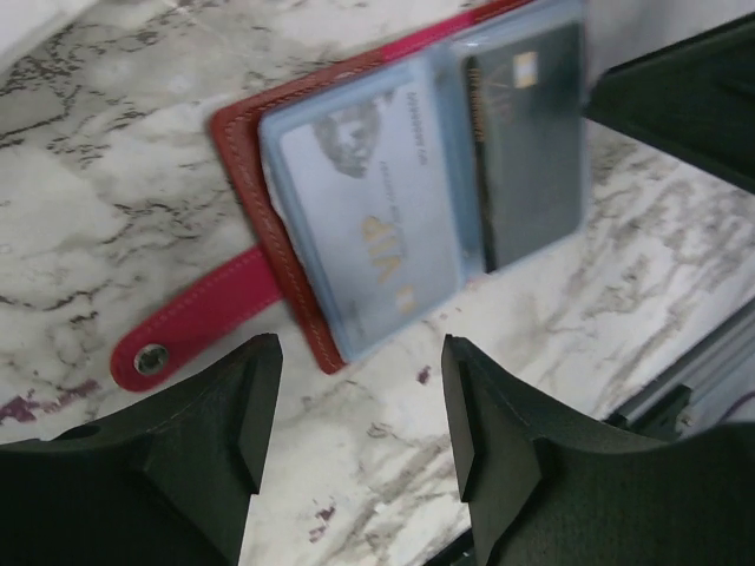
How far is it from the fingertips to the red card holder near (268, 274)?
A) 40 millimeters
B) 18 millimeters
A)
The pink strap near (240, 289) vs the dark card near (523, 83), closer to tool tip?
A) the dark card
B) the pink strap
B)
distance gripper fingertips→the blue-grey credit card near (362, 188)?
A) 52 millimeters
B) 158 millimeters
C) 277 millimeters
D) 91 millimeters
A)
